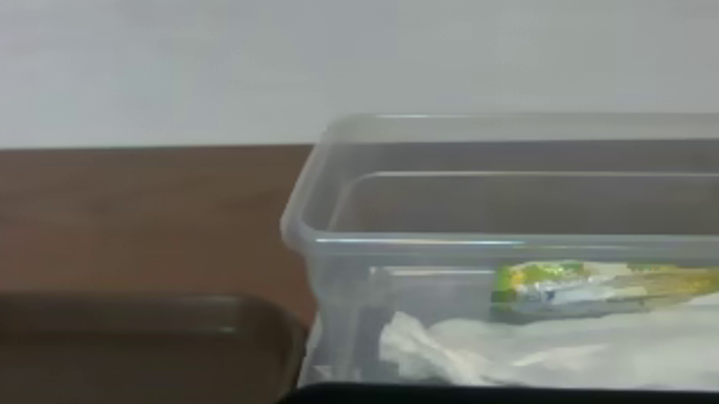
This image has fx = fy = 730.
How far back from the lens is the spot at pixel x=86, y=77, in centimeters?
63.1
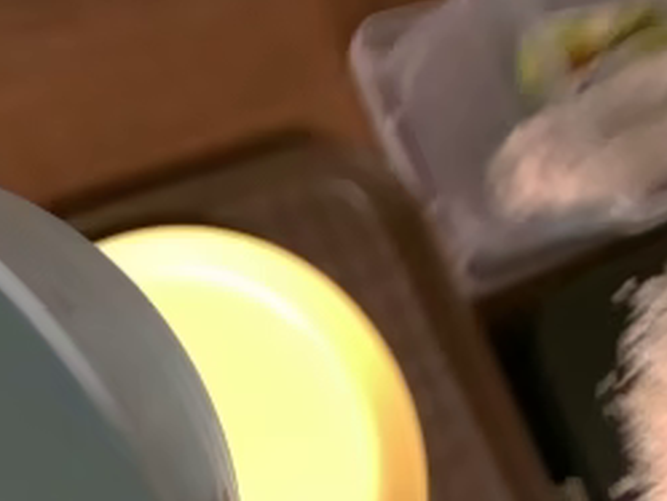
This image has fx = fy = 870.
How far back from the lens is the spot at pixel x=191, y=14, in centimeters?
38.7
